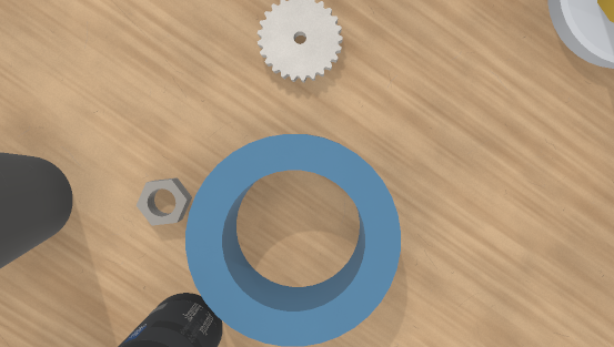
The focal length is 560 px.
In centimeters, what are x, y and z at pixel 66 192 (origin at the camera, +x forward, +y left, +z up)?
(33.9, 14.0, -1.1)

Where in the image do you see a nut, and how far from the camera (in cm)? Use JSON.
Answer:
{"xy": [152, 210], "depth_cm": 33.9}

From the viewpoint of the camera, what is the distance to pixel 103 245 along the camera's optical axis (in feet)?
1.150

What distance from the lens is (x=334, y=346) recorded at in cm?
35.1

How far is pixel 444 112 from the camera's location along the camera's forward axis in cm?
33.8

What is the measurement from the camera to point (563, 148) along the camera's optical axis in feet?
1.107

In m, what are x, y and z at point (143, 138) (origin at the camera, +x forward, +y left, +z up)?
(0.345, 0.098, 0.022)

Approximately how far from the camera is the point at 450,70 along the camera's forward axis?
33.6 cm

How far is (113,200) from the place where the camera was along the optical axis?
348 mm

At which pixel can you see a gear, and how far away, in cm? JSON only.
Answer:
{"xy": [295, 24], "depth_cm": 32.5}

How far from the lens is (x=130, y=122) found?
345mm

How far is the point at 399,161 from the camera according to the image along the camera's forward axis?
0.341 metres
